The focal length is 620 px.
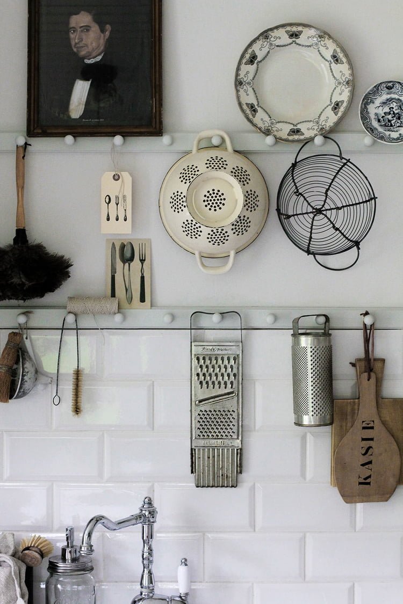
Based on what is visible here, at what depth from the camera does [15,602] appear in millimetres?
1435

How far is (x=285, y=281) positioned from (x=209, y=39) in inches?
26.5

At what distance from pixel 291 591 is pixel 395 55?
56.7 inches

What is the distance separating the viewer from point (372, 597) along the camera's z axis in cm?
162

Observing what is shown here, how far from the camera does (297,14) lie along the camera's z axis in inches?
64.6

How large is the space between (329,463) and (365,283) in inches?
19.1

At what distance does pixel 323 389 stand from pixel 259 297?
11.5 inches

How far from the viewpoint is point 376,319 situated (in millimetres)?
1632

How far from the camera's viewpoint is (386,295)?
1.65 m

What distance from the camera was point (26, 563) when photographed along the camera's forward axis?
1531mm

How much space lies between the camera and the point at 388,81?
63.6 inches

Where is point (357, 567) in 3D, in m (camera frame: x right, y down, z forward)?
(0.41, 0.70, 1.62)

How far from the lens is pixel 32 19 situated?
1.62 metres

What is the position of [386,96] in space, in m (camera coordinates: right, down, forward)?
(0.48, -0.54, 1.62)

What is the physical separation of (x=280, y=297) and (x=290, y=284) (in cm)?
4

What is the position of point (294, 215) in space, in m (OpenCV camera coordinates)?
(0.24, -0.22, 1.60)

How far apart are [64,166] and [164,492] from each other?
90 cm

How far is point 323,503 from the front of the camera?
5.32 ft
